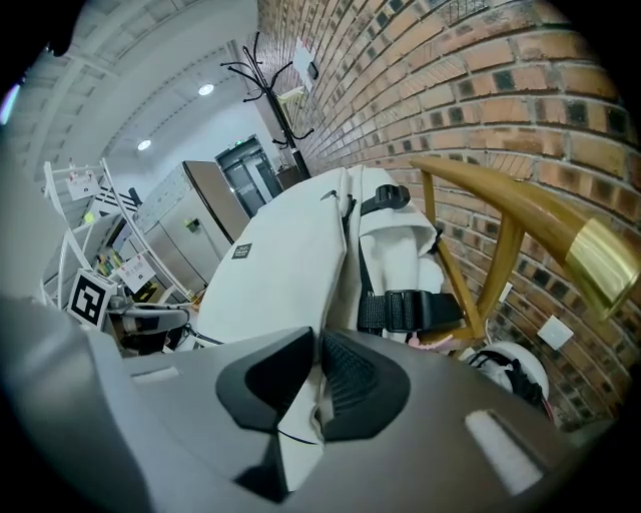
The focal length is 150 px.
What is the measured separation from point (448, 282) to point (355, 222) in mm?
147

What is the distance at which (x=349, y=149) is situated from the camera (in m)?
0.813

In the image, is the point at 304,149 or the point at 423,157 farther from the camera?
the point at 304,149

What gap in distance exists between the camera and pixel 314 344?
0.101 metres

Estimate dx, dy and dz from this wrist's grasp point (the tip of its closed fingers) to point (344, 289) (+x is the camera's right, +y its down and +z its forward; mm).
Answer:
(28, -22, 25)

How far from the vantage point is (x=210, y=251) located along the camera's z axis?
2.002m

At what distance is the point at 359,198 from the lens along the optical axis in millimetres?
177

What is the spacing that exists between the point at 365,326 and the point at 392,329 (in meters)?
0.021

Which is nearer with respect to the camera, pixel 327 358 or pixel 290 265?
pixel 327 358

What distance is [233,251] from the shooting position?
9.40 inches

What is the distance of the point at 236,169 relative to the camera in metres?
4.511

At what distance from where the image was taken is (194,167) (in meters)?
1.627

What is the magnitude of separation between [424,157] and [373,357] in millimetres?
304

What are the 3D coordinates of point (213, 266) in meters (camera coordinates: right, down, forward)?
(-1.684, 0.177, 2.100)

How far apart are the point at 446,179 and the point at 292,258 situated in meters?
0.205

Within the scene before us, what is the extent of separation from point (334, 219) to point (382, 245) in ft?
0.180

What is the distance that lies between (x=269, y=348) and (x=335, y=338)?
0.131ft

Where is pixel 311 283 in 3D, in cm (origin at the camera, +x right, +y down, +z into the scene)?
(-0.7, 2.4, 12.6)

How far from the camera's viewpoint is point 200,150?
11.567ft

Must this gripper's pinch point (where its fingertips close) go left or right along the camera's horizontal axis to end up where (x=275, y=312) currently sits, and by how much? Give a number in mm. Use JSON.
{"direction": "left", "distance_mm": 35}

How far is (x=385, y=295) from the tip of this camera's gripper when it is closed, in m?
0.061

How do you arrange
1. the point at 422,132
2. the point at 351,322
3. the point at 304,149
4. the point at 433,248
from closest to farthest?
the point at 351,322 < the point at 433,248 < the point at 422,132 < the point at 304,149

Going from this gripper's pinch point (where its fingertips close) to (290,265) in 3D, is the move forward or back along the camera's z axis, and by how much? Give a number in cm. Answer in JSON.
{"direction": "forward", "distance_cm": 4.5}

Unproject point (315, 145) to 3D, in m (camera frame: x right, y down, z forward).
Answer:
(-0.042, -1.076, 1.300)

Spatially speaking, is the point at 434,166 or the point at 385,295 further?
the point at 434,166

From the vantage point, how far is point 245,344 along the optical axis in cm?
7.1

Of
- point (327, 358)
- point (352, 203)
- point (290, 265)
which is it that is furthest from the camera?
point (352, 203)
